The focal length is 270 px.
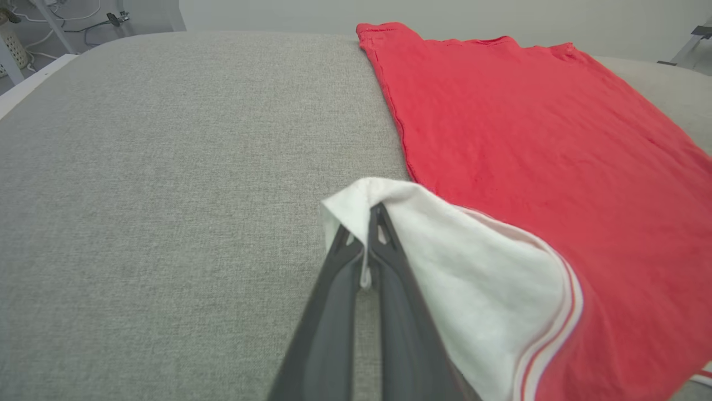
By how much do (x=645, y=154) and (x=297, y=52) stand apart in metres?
0.36

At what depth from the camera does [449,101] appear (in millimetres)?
261

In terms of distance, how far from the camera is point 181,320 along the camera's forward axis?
140 mm

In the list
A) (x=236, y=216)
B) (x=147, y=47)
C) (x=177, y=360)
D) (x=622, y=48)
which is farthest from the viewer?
(x=622, y=48)

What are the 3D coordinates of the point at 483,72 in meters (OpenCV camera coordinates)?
(0.147, -0.137, 0.306)

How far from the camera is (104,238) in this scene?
0.524ft

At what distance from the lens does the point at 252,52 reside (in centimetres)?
30.4

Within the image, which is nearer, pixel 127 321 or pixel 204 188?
pixel 127 321

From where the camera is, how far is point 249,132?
21.9 centimetres

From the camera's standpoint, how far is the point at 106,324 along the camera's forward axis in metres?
0.14

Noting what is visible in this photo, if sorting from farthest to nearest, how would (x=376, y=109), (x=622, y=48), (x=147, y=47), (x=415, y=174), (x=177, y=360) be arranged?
(x=622, y=48)
(x=147, y=47)
(x=376, y=109)
(x=415, y=174)
(x=177, y=360)

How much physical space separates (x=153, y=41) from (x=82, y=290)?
1.037ft

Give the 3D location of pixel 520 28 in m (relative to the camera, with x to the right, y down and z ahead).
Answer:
(0.362, -0.357, 0.578)

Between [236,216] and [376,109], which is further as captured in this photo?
[376,109]

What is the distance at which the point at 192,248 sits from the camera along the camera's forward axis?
0.526 ft

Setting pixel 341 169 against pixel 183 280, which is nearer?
pixel 183 280

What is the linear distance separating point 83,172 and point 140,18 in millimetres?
1510

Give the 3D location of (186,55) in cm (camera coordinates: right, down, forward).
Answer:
(-18.6, -15.1, 29.4)

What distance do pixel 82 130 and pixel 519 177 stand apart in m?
0.35

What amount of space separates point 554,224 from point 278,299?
18.7 cm

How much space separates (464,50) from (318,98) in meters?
0.22

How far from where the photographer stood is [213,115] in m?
0.23

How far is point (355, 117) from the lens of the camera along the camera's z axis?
9.42 inches
